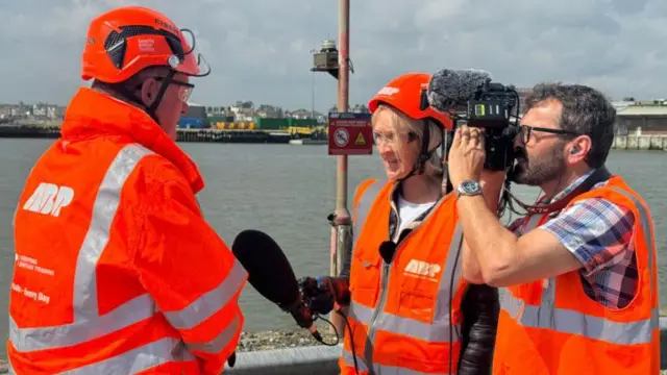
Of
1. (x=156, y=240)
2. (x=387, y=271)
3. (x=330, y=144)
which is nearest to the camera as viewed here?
(x=156, y=240)

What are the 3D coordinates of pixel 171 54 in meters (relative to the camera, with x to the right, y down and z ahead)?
(-0.47, -0.38, 2.01)

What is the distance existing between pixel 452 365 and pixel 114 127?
138 centimetres

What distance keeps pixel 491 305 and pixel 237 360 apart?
1.90 meters

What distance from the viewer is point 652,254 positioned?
2.03 m

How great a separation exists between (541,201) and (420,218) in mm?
509

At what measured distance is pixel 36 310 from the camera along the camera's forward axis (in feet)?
6.01

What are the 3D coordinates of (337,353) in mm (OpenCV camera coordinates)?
(22, 1001, 4191)

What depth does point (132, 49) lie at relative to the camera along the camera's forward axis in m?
1.95

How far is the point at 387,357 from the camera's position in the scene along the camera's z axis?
8.11 feet

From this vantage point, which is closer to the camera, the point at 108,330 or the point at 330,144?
the point at 108,330

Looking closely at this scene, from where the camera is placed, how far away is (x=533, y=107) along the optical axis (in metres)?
2.21

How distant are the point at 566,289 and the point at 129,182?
4.10 ft

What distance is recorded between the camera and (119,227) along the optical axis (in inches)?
68.5

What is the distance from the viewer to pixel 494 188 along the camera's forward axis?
2.33 meters

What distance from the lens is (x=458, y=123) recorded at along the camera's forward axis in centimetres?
232

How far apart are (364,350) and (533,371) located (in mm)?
682

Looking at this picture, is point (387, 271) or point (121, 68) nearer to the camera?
point (121, 68)

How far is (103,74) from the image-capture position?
6.39ft

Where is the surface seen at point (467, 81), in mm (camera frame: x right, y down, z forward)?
(445, -351, 2311)

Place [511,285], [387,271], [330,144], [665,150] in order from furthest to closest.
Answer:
[665,150]
[330,144]
[387,271]
[511,285]

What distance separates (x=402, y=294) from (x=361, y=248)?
0.96 ft

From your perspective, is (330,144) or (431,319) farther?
(330,144)
